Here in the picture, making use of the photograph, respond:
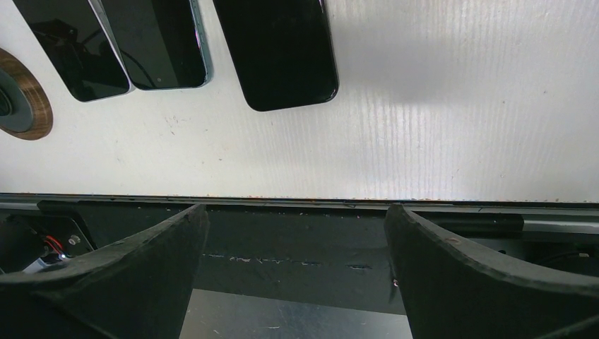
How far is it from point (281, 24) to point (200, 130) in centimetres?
11.6

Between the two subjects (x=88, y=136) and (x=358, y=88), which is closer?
(x=358, y=88)

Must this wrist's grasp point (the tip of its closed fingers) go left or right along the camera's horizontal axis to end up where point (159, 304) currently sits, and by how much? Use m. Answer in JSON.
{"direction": "left", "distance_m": 0.044}

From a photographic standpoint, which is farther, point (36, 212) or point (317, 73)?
point (36, 212)

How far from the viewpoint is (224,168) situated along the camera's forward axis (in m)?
0.280

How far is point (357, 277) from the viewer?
312mm

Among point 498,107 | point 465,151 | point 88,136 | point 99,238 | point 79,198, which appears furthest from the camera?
point 99,238

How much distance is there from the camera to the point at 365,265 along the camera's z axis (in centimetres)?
30.2

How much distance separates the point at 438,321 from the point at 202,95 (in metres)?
0.223

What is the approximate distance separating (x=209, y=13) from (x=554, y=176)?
266 mm

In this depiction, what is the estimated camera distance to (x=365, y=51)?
0.199 meters

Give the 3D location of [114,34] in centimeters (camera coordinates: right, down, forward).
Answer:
(-14.0, -10.4, 22.9)

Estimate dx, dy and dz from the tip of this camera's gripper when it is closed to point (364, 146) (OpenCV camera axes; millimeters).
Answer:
(51, -38, 85)

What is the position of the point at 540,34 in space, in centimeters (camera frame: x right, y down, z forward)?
(13.7, -7.8, 17.2)

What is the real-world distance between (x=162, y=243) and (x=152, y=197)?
0.837ft

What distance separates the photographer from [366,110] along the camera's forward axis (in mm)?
219

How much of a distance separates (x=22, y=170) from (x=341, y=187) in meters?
0.378

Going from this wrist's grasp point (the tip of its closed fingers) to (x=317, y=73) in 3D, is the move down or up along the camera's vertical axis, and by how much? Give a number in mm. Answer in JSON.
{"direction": "up", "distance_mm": 86}

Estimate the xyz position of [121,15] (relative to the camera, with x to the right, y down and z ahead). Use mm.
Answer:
(-130, -114, 220)

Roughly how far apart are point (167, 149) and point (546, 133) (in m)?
0.298

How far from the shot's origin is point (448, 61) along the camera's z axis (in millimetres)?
190

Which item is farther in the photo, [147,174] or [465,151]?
[147,174]

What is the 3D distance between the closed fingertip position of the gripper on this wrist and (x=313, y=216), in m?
0.140

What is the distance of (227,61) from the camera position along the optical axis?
22.6 cm

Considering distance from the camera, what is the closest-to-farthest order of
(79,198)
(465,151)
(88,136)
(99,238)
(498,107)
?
(498,107) < (465,151) < (88,136) < (79,198) < (99,238)

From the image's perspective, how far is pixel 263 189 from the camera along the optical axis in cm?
28.1

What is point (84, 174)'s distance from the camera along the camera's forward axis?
0.334 metres
